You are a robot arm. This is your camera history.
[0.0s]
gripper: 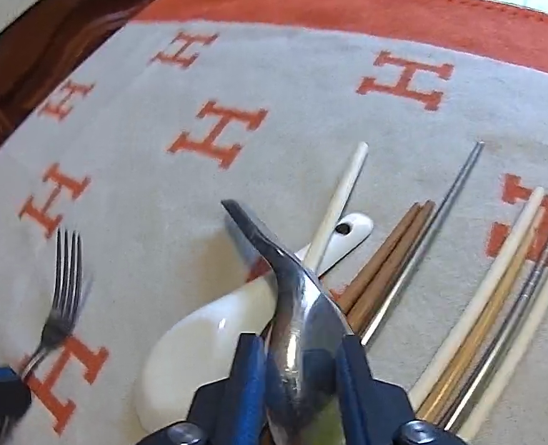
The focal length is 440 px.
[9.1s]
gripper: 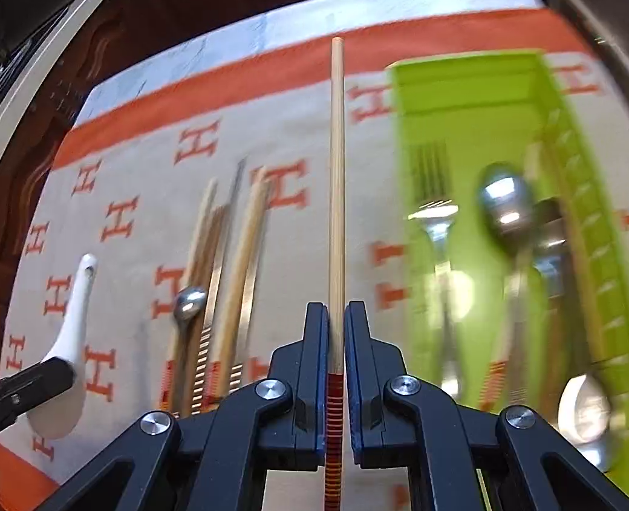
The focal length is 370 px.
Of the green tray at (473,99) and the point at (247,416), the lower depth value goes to the point at (247,416).
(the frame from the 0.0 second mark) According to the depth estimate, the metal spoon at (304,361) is 13 centimeters from the camera.
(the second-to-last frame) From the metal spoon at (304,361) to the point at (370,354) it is 3 centimeters.
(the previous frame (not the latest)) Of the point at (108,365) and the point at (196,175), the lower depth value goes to the point at (108,365).
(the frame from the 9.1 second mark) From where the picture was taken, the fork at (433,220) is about 22 centimeters away.
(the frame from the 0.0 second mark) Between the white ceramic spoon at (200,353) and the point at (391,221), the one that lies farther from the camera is the point at (391,221).
